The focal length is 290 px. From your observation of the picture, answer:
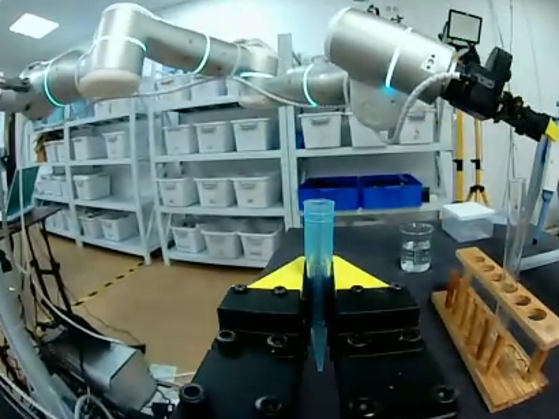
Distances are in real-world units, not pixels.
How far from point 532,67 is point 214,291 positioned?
3483mm

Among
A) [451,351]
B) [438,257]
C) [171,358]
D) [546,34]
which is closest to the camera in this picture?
[451,351]

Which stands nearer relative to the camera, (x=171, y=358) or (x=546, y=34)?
(x=171, y=358)

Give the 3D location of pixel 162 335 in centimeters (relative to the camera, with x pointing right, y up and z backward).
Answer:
(-69.0, -75.2, -147.4)

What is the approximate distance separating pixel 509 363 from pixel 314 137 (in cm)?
178.5

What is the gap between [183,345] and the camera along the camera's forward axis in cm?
139.6

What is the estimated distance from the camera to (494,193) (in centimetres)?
209.5

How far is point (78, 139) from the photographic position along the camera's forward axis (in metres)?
2.480

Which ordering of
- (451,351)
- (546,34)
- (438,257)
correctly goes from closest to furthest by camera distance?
(451,351) → (438,257) → (546,34)

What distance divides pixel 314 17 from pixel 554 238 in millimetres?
2527

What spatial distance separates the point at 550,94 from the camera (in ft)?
5.664

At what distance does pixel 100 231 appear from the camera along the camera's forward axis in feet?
9.067

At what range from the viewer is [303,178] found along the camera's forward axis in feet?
7.818

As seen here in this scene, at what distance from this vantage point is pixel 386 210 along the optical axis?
1822mm

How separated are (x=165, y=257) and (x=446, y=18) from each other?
3.369 m

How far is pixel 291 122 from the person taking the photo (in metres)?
1.915

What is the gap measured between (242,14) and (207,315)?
259.2 cm

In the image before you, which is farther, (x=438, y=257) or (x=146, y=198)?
(x=146, y=198)

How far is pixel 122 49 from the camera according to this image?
0.417m

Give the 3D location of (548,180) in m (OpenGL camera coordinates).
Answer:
(0.394, 0.020, -0.286)

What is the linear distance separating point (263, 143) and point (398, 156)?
115.1 cm

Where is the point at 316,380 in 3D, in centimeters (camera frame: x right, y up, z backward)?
(3.4, -19.4, -28.1)

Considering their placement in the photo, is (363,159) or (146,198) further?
(146,198)
